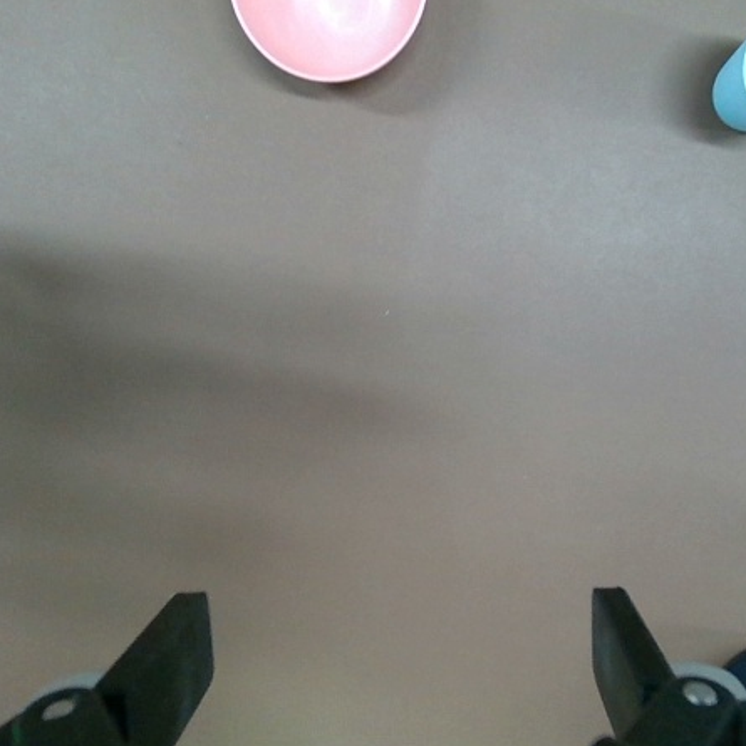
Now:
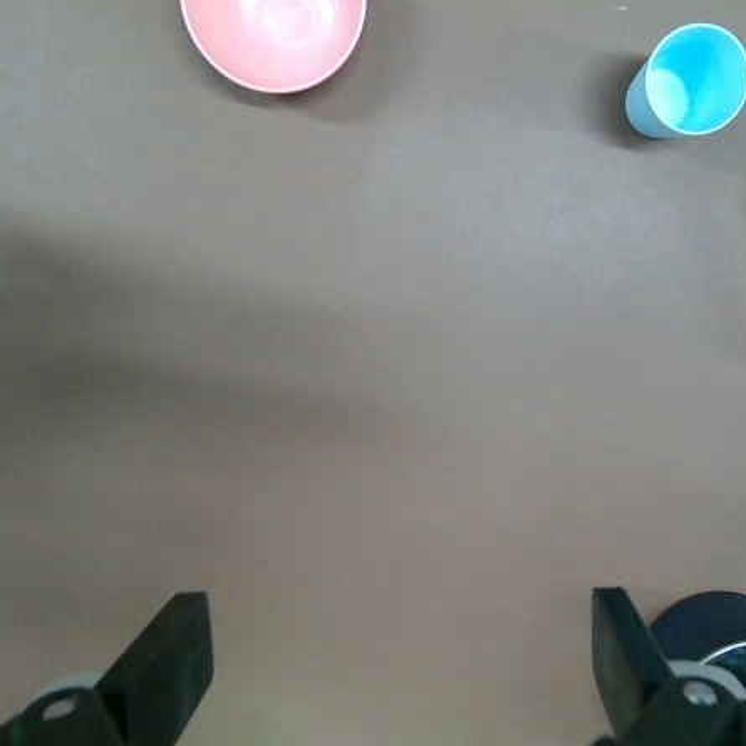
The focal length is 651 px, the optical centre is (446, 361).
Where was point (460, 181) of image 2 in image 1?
[525, 179]
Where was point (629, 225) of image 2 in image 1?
[713, 229]
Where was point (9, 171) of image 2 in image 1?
[51, 167]
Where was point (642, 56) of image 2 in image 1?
[736, 39]
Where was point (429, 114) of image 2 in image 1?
[494, 106]
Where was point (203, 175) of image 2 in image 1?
[250, 171]
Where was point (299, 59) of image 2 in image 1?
[353, 45]
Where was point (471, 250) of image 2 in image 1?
[536, 255]
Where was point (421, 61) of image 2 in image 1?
[486, 47]
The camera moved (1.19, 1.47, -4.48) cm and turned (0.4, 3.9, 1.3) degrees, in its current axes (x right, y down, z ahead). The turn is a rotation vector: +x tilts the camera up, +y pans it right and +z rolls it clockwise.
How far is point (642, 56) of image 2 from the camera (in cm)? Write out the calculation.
Match in image 1: (736, 39)
Lens distortion: small
With the camera's turn undone = (736, 39) rotated by (-0.4, -3.9, -1.3) degrees = (676, 47)
Parallax in x = 676 - 642 = 34 px
Pixels from centre = 676 - 446 = 230 px
Depth = (focal length * move right - pixels from centre * move ahead) / parallax = (651 * 1.19 - 230 * (-4.48)) / 34 = (774.69 - (-1030.4)) / 34 = 1805.09 / 34 = 53.1 cm
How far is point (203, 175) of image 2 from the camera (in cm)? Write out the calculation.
Match in image 1: (250, 171)
Lens distortion: small
With the camera's turn undone = (250, 171) rotated by (-0.4, -3.9, -1.3) degrees = (197, 177)
Parallax in x = 197 - 203 = -6 px, too small to triangulate
Depth by eye ≈ 53.9 cm
